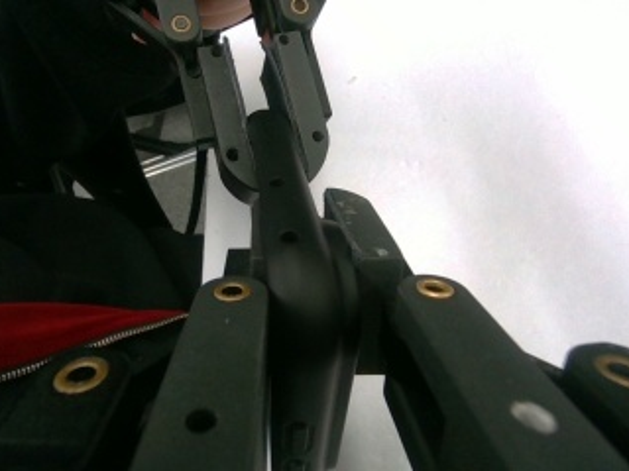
(1) So how far away from us is the surface at (360,313) in this picture? A rough figure will do.
Solution: 3 inches.
(2) So how far away from us is the surface at (362,448) in this picture? A rough figure will do.
Solution: 8 inches.
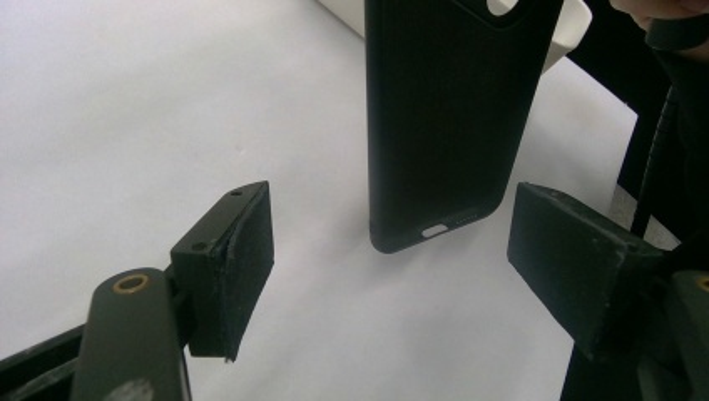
(3) So how far away from us is the surface at (572,209) in this picture? A rough figure will do.
Solution: 3 inches.
(4) So how far away from us is the surface at (151,45) in this picture? A rough figure will do.
Solution: 9 inches.
